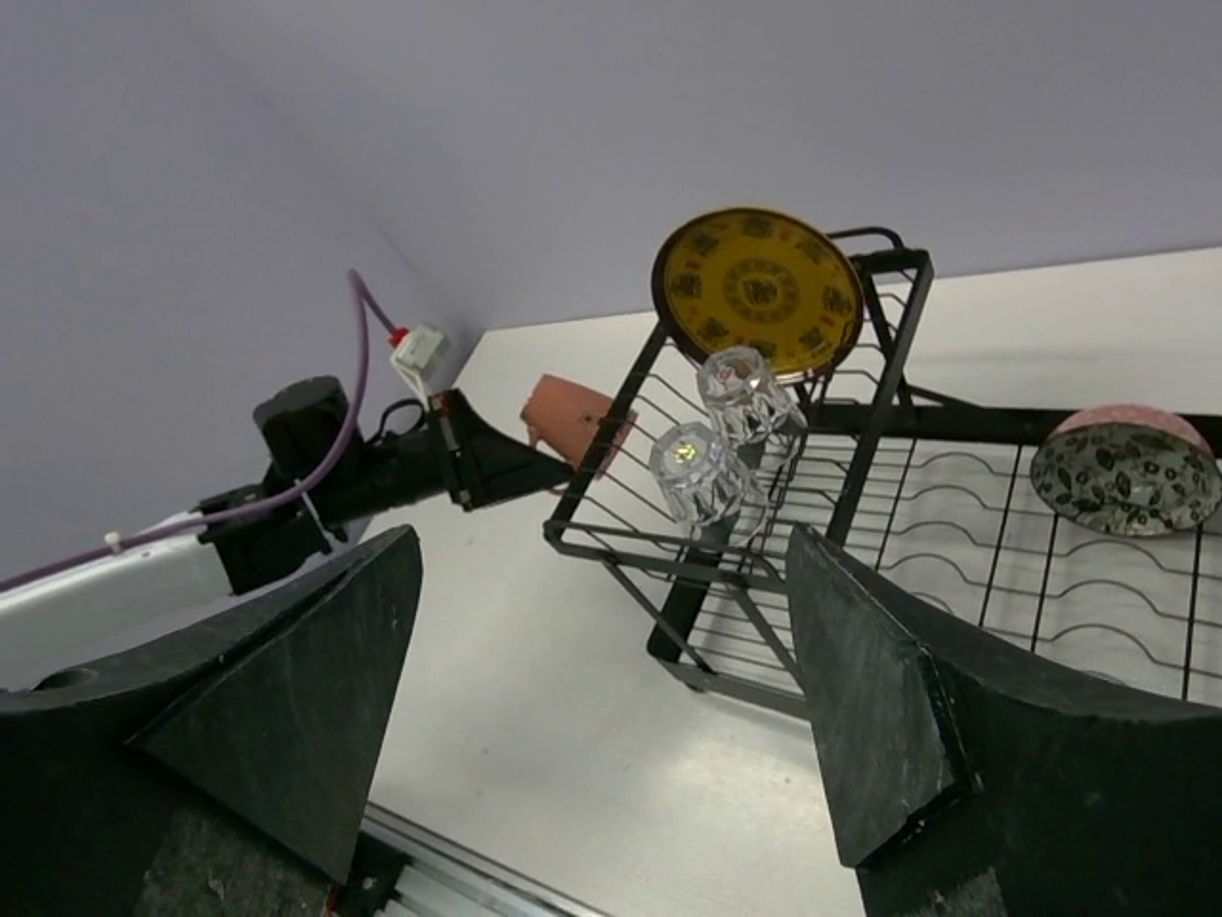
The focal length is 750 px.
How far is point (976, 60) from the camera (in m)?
0.636
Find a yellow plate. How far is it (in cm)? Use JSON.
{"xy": [758, 291], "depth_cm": 53.1}
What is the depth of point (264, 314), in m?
1.003
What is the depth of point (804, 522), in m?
0.711
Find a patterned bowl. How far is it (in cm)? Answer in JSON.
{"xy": [1125, 469], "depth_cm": 57.4}
